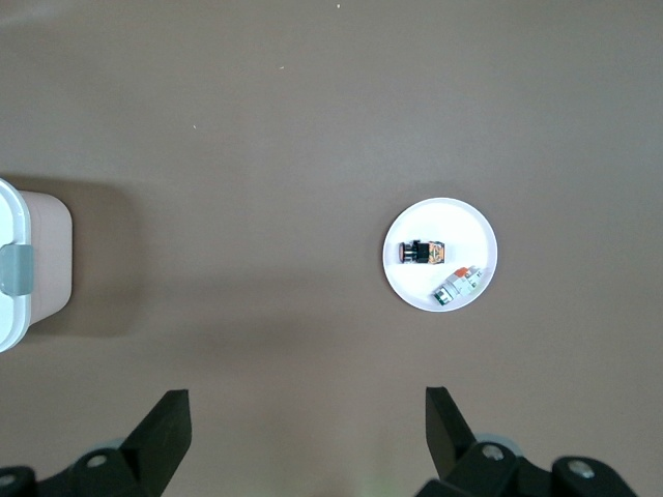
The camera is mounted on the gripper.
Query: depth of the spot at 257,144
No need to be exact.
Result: About 0.64 m from the camera.
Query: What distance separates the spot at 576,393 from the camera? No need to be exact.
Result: About 0.68 m.
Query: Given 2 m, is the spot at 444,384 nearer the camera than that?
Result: yep
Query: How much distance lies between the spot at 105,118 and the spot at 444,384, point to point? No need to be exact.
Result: Roughly 0.71 m.
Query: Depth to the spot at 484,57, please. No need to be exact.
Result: Roughly 0.63 m.
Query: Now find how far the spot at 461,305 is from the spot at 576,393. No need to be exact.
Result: It's about 0.27 m.
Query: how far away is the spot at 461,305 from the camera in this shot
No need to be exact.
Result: Close to 0.65 m.
